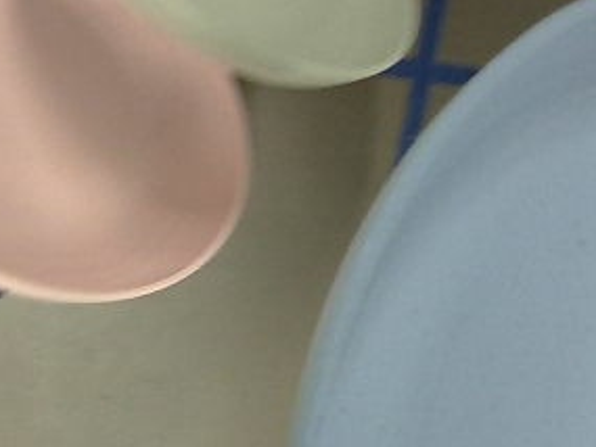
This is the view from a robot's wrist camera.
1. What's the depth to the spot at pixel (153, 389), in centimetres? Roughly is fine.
50 centimetres
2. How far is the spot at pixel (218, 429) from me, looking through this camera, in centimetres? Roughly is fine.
51 centimetres
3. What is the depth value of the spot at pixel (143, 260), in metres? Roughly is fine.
0.36 metres
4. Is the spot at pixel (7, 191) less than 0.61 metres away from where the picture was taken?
yes
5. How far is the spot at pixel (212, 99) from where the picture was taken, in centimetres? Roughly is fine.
43 centimetres
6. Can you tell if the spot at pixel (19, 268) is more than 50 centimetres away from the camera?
no
